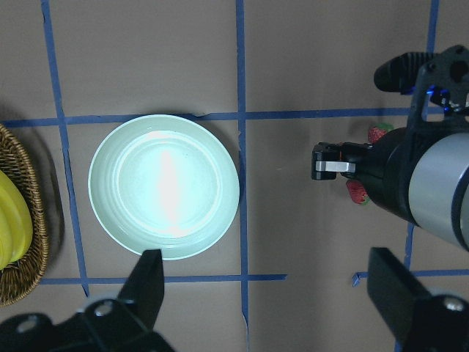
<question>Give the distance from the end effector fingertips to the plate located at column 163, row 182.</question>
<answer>326 millimeters.</answer>
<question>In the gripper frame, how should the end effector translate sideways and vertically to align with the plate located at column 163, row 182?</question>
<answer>Left 122 millimeters; down 35 millimeters.</answer>
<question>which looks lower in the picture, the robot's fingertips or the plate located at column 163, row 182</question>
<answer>The robot's fingertips.</answer>
